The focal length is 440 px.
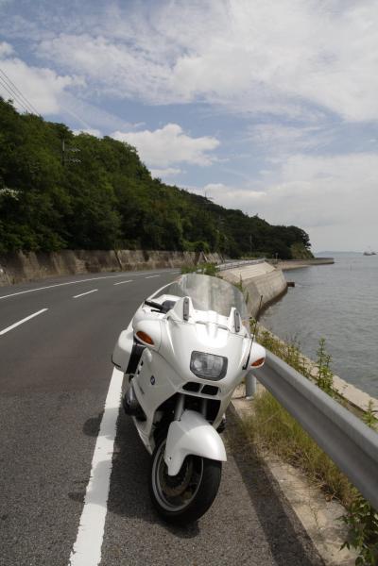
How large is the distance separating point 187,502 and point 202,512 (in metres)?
0.13

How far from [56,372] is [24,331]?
11.2 feet

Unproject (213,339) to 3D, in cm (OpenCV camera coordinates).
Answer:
(16, 38, 304)

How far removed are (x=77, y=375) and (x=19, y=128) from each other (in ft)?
73.7

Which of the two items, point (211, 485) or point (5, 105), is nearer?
point (211, 485)

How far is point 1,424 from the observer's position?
450 centimetres

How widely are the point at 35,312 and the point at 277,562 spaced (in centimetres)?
1078

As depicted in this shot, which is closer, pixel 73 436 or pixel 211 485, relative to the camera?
pixel 211 485

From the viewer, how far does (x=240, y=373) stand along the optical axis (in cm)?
310

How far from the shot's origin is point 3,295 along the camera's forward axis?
54.6 feet

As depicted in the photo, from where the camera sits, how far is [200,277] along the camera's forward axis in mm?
3990

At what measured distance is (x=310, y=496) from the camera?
3.23 m

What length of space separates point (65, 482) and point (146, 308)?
1566 millimetres

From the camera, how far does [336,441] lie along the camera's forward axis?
278 cm

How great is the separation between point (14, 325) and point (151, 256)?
47.6m

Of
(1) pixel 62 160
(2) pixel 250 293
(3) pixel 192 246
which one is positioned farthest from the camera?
(3) pixel 192 246

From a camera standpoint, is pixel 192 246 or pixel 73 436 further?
pixel 192 246

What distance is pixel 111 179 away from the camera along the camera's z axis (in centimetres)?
6028

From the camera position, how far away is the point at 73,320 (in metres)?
11.2

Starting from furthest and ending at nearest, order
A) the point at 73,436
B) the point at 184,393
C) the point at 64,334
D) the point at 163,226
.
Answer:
the point at 163,226, the point at 64,334, the point at 73,436, the point at 184,393

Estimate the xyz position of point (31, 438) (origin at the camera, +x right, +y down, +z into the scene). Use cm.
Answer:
(-147, 146, 416)

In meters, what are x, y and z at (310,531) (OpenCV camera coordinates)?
(0.77, 1.58, 2.81)

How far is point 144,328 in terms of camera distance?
3.24 metres
